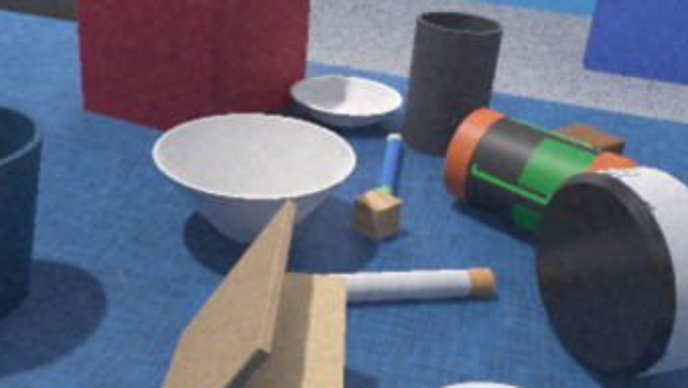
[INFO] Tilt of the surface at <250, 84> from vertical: 0°
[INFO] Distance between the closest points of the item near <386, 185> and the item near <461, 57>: 0.6 cm
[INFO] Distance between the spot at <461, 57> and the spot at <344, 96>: 13.5 cm
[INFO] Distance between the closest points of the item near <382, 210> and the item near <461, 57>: 10.3 cm
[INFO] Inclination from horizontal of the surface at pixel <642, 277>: 90°
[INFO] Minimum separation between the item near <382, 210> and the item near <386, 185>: 1.0 cm
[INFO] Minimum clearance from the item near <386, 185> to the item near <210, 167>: 4.3 cm
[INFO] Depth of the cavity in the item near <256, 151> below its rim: 3.7 cm
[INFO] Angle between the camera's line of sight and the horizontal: 27°
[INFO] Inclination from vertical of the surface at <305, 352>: 90°
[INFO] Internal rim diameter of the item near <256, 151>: 10.1 cm
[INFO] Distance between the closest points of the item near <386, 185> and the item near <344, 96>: 2.0 cm
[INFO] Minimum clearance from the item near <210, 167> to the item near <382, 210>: 1.6 cm
